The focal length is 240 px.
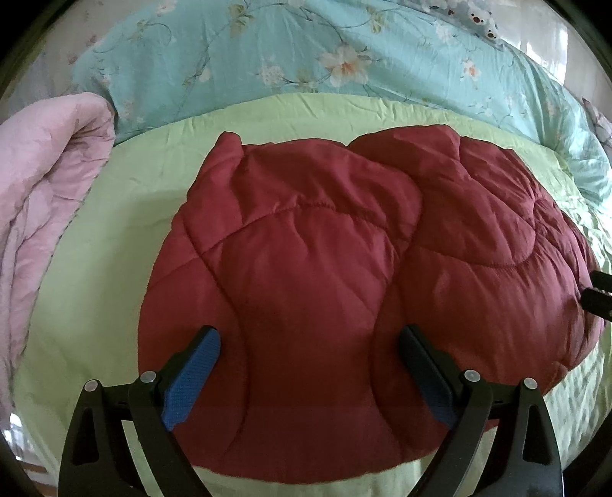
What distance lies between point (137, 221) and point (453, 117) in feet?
2.094

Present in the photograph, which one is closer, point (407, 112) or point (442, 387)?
point (442, 387)

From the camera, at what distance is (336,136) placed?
42.7 centimetres

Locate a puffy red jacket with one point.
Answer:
[344, 275]

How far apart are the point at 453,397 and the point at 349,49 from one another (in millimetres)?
515

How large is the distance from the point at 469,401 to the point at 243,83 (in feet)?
1.910

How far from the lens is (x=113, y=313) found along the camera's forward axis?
20.3cm

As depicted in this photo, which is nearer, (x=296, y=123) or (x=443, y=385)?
(x=443, y=385)

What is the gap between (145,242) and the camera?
25.7cm

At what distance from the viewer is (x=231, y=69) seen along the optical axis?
38.7 cm

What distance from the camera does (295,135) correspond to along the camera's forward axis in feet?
1.430

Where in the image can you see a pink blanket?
(42, 199)

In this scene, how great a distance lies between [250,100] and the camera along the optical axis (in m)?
0.452

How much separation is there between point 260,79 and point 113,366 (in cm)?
55.4

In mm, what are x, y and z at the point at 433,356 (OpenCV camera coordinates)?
(53, 42, 79)

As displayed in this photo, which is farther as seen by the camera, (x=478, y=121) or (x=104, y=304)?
(x=478, y=121)

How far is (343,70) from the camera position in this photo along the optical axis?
372mm

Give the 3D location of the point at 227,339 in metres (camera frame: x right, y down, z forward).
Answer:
(-0.039, 0.046, 0.115)

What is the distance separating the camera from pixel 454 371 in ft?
0.222
